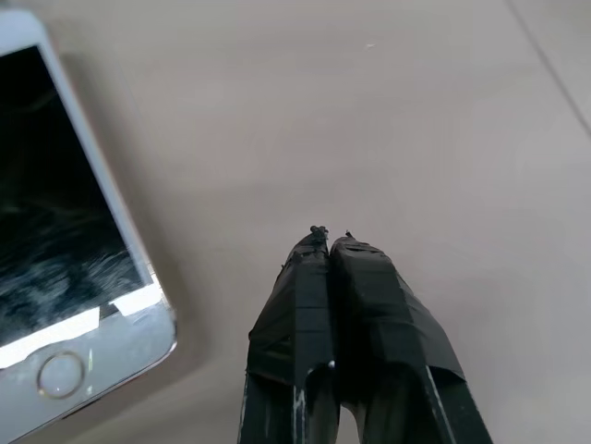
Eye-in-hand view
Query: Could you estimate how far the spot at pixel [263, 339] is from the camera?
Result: The spot at pixel [263, 339] sits about 6.2 cm away.
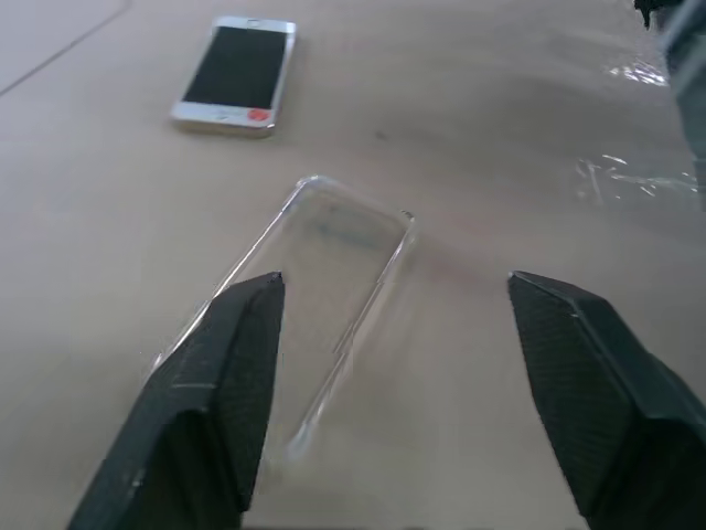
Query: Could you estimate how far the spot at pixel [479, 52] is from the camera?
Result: The spot at pixel [479, 52] sits about 30.4 cm away.
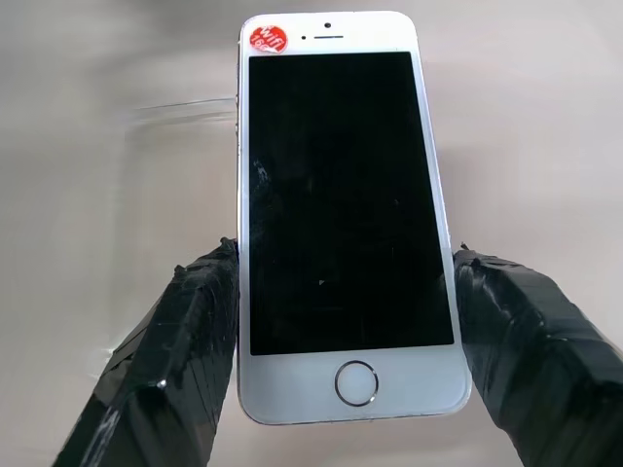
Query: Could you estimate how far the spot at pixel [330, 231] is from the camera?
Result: The spot at pixel [330, 231] sits about 10.0 cm away.
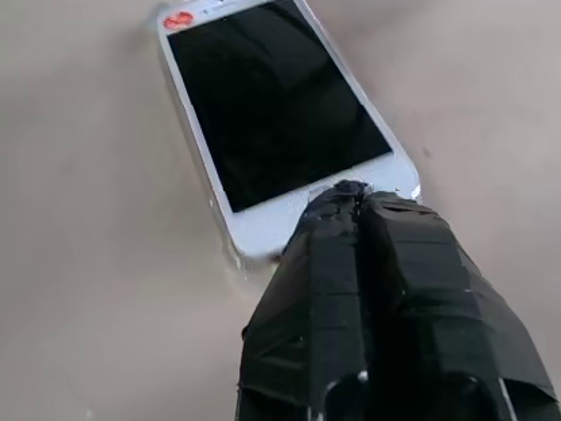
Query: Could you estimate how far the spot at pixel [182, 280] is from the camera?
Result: The spot at pixel [182, 280] sits about 15.1 cm away.
